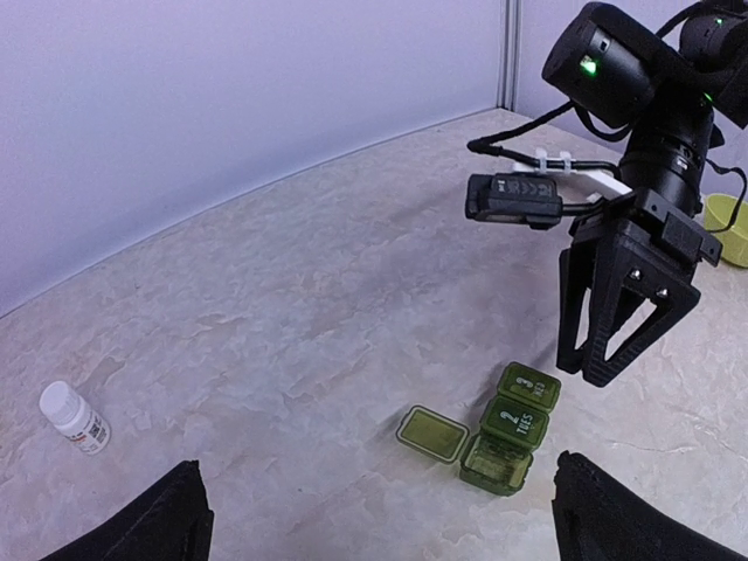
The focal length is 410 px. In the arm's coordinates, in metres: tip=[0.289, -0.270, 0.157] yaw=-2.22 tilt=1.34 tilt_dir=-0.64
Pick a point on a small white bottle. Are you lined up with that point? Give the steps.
Small white bottle: at (68, 411)
Going straight down, the gripper lands: below the picture
Error right in the picture ≈ -0.220 m
Error up in the picture ≈ 0.074 m
Picture right, in the arm's axes = (cos(yaw), sin(yaw)) = (cos(-2.22), sin(-2.22)) = (-0.605, -0.797)
Picture up, in the arm's axes = (-sin(yaw), cos(yaw)) = (0.797, -0.605)
Move = error right × picture right + error up × picture up = -0.220 × (-0.605, -0.797) + 0.074 × (0.797, -0.605) = (0.192, 0.131) m
Target = tip + move = (0.289, -0.270) + (0.192, 0.131) = (0.481, -0.139) m
Distance to move = √(0.192² + 0.131²) = 0.232 m
Lined up (within 0.02 m)? 0.232 ≥ 0.02, so no
